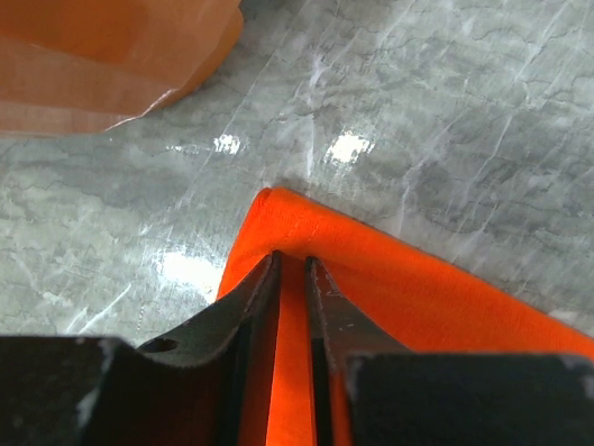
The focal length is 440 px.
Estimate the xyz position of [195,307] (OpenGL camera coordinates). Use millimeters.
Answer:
(-38, -31, -166)

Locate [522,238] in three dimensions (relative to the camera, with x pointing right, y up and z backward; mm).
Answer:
(73, -5, -139)

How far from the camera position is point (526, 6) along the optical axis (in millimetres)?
131

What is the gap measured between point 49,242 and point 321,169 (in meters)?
0.11

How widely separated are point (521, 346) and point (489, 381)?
123mm

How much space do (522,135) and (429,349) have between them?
2.96 inches

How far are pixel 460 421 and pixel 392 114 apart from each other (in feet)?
0.41

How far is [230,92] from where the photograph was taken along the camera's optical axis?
154 mm

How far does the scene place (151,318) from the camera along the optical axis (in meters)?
0.17

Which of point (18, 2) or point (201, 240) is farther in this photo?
point (201, 240)

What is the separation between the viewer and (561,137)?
0.13m

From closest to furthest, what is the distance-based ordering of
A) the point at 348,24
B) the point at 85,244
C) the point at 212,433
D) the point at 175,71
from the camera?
1. the point at 212,433
2. the point at 175,71
3. the point at 348,24
4. the point at 85,244

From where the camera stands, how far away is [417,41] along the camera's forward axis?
139 millimetres

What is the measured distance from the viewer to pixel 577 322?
13.9 cm

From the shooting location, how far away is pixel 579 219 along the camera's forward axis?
0.14m

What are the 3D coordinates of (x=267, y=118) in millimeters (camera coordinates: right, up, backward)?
(-10, 36, -152)

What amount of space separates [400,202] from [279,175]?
4.3cm

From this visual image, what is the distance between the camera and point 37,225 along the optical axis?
0.18 m

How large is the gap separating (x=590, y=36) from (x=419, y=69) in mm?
51

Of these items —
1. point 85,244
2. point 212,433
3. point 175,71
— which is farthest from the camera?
point 85,244

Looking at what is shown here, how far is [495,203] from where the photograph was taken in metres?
0.14

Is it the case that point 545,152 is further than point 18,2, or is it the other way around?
point 545,152
